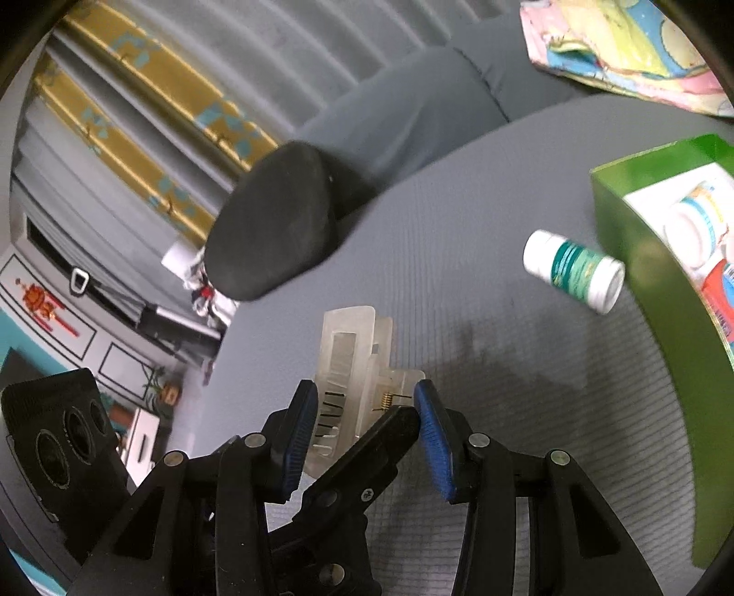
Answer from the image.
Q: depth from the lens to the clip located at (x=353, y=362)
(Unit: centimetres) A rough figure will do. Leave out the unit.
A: 13
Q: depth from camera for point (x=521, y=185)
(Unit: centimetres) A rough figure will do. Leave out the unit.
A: 28
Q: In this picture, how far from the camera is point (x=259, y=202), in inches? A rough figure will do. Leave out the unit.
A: 19
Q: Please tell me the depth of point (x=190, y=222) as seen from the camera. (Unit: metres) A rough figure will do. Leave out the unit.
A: 1.04
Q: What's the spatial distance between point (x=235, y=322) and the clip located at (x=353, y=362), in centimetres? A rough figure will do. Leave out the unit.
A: 52
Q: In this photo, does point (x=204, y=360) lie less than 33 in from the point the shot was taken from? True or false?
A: false
